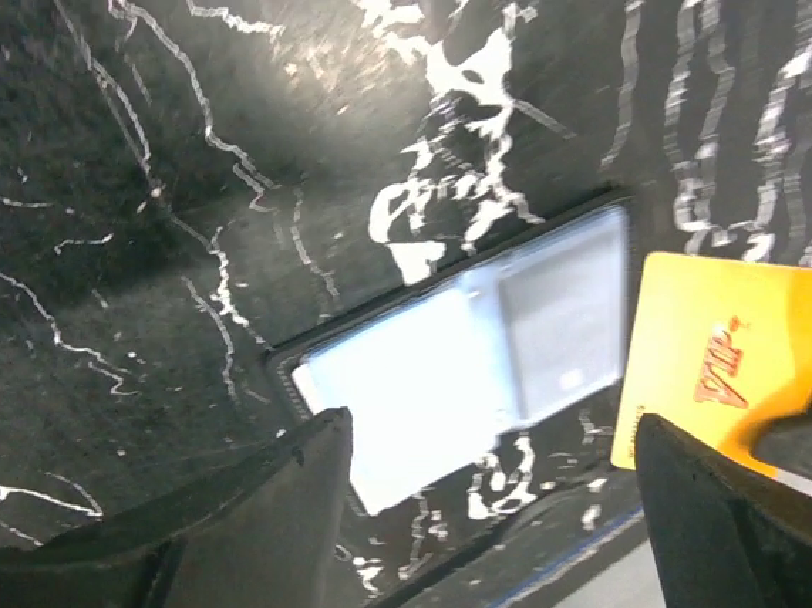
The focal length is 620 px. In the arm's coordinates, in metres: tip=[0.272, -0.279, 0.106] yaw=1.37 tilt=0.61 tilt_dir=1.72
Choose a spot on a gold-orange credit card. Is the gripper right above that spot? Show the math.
Gold-orange credit card: pixel (738, 326)
Spot straight below the gripper: (352, 267)
Offset right in the picture ≈ 0.078 m
Offset up in the picture ≈ 0.004 m
Picture right, in the arm's axes = (cos(yaw), sin(yaw)) = (cos(1.37), sin(1.37)) = (0.199, 0.980)
Picture up, in the arm's axes = (-sin(yaw), cos(yaw)) = (-0.980, 0.199)
Move = offset right × picture right + offset up × picture up = 0.078 × (0.199, 0.980) + 0.004 × (-0.980, 0.199) = (0.012, 0.077) m
Goal = tip + move = (0.272, -0.279) + (0.012, 0.077) = (0.284, -0.202) m
Distance to move = √(0.012² + 0.077²) = 0.078 m
Lined up (within 0.02 m)? 0.078 ≥ 0.02, so no
